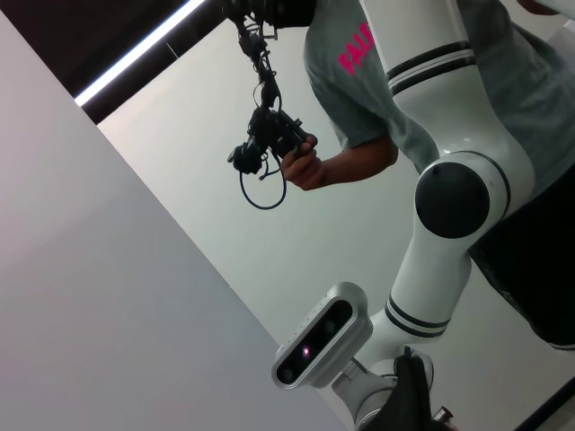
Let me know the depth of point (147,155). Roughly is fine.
9 feet
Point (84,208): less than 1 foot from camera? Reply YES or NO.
NO
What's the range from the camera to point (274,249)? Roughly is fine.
8 feet
